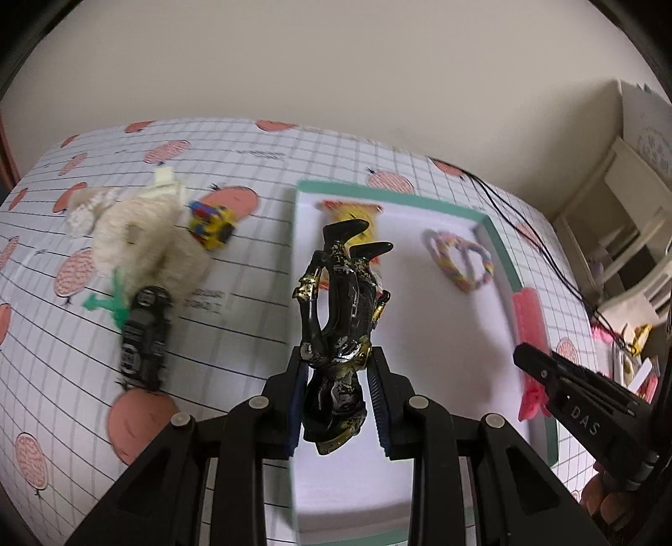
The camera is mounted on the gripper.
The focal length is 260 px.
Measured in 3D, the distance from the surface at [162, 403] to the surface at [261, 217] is 18.6 cm.
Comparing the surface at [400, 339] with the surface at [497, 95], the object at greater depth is the surface at [497, 95].
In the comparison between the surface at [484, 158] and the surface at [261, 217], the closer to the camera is the surface at [261, 217].
